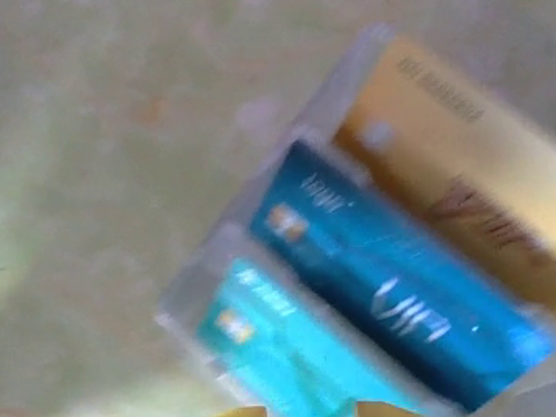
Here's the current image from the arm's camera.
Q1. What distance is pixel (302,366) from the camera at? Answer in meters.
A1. 0.18m or so.

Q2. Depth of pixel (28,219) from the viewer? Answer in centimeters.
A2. It's roughly 23cm from the lens.

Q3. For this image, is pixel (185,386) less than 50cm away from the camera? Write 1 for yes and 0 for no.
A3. 1

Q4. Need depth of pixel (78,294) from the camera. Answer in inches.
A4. Looks like 9in.

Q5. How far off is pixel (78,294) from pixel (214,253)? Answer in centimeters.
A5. Around 8cm, point to point.

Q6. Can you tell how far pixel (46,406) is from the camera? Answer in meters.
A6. About 0.22m from the camera.

